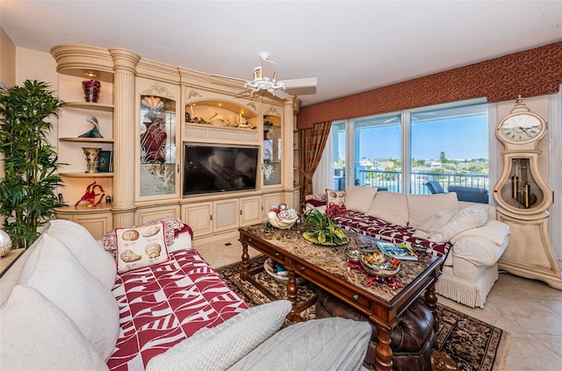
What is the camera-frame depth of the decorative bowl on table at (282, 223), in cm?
240.8
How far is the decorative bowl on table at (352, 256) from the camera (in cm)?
171.4
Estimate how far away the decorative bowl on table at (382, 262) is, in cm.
150.9
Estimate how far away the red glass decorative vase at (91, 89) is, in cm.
292.4
